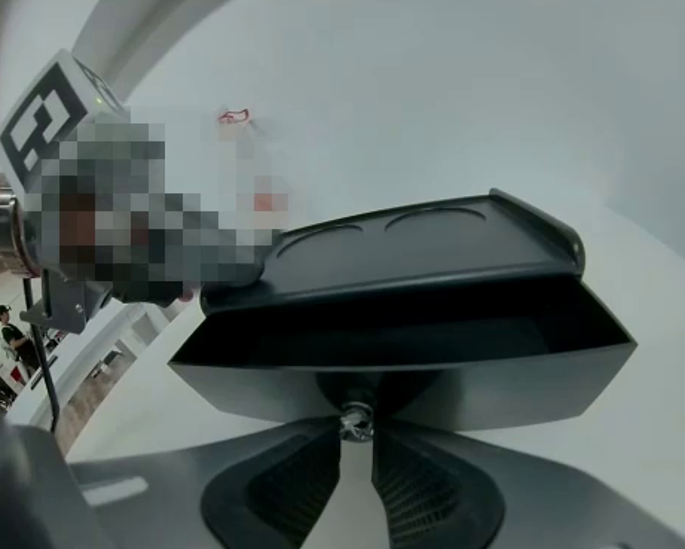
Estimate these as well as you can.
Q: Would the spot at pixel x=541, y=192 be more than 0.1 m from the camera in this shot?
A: yes
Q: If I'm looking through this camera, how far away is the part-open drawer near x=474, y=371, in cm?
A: 7.7 cm.
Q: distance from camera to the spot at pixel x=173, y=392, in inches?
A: Estimated at 7.4 in.
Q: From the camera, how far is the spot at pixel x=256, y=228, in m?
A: Estimated at 0.438 m.
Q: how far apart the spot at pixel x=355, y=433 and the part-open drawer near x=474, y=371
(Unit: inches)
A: Around 2.5 in, point to point.
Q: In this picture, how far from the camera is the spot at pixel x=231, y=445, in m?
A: I'd say 0.059 m.
